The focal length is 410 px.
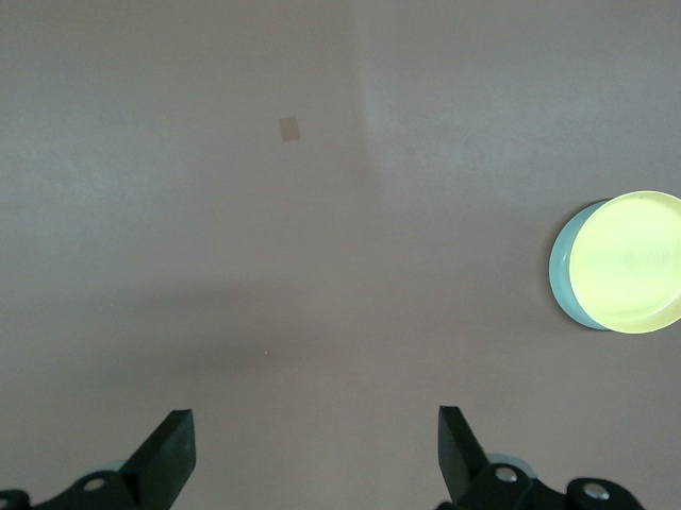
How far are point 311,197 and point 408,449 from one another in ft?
1.262

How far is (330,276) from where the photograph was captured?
56.0 centimetres

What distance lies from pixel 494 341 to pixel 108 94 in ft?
2.010

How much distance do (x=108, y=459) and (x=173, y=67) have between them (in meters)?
0.556

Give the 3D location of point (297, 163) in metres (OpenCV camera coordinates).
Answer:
(-0.061, -0.127, 0.541)

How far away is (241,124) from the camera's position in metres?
0.535

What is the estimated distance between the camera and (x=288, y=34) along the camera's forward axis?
0.521m

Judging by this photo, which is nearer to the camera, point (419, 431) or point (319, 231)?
point (319, 231)

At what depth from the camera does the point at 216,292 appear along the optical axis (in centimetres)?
56.2

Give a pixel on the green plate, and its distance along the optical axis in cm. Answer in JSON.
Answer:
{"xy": [630, 264], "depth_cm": 53.9}

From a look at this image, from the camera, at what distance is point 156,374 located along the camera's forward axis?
577 mm

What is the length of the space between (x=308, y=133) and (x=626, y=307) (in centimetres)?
48.3

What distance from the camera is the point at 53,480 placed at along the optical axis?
597mm

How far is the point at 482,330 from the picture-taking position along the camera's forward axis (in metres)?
0.570

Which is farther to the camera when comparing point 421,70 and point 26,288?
point 26,288

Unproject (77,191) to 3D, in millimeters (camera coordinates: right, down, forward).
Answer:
(-356, -91, 546)

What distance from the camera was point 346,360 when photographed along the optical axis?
574 millimetres
